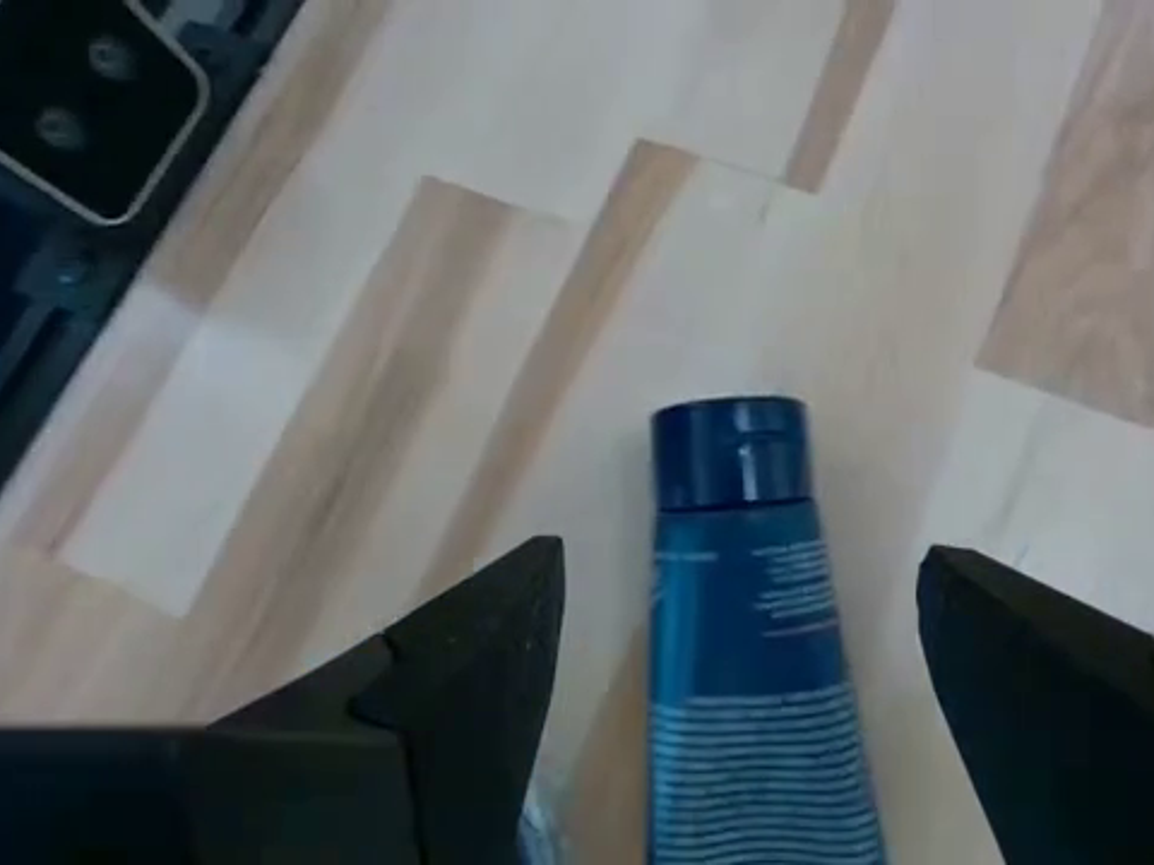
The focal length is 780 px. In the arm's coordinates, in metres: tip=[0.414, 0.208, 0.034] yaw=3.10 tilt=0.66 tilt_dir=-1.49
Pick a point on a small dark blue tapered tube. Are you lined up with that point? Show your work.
Small dark blue tapered tube: pixel (744, 601)
Where the gripper would land if lowered straight down: (742, 582)
Error right in the image ~ 0.000 m
Error up in the image ~ -0.003 m
Image right, in the arm's axes = (cos(yaw), sin(yaw)) = (cos(3.10), sin(3.10)) = (-0.999, 0.042)
Image up, in the arm's axes = (-sin(yaw), cos(yaw)) = (-0.042, -0.999)
Move = error right * image right + error up * image up = 0.000 * (-0.999, 0.042) + (-0.003) * (-0.042, -0.999) = (0.000, 0.003) m
New position = tip + move = (0.414, 0.208) + (0.000, 0.003) = (0.414, 0.211) m
Length of the move = sqrt(0.000**2 + 0.003**2) = 0.003 m
Lined up (within 0.02 m)? 0.003 < 0.02, so yes
